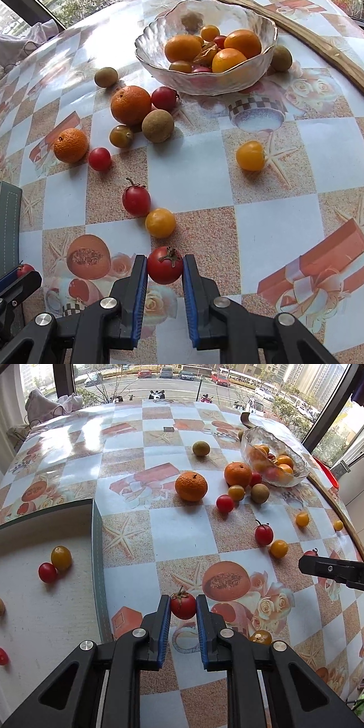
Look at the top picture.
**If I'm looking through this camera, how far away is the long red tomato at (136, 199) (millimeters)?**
About 157 millimeters

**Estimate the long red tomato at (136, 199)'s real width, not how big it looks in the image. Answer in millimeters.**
About 23 millimeters

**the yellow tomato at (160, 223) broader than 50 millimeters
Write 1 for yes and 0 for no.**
0

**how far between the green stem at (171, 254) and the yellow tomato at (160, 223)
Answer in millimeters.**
About 38 millimeters

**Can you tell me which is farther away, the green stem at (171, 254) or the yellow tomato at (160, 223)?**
The yellow tomato

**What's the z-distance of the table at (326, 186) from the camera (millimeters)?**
About 126 millimeters

